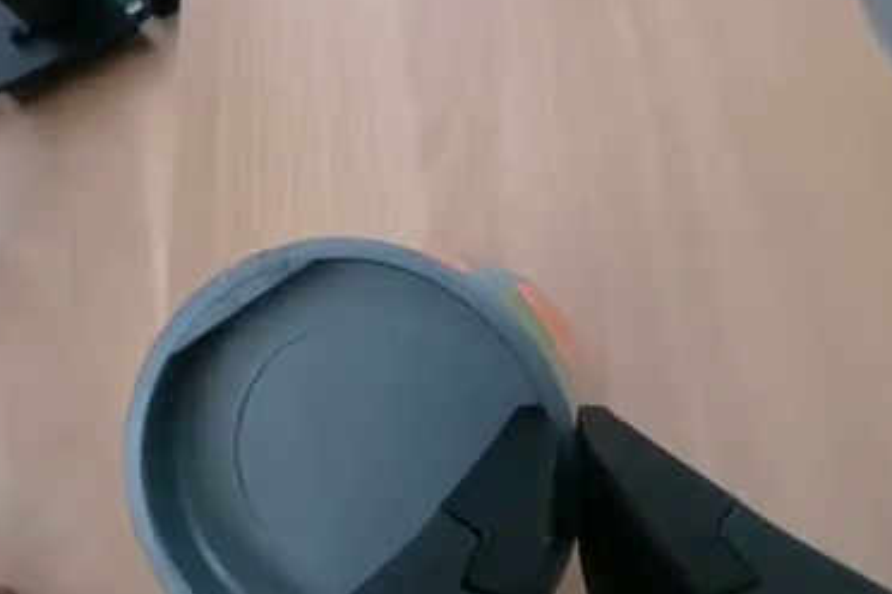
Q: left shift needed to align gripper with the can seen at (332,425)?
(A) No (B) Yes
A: (B)
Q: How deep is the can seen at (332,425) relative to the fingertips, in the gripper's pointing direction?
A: 0.7cm.
